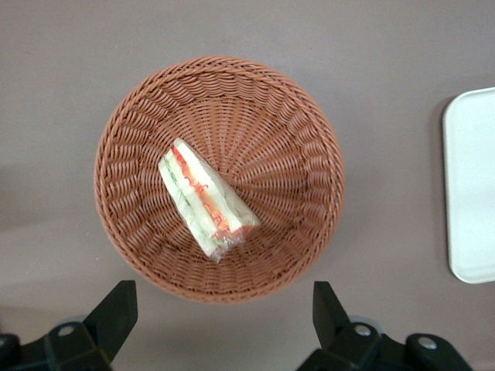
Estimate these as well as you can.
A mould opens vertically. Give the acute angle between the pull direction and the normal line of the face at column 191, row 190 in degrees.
Around 43 degrees
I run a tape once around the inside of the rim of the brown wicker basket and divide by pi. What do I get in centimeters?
Around 27 cm
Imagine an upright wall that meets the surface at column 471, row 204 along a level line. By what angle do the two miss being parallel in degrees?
Around 90 degrees
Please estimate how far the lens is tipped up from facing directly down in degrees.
Around 10 degrees
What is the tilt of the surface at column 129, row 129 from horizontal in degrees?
Around 61 degrees
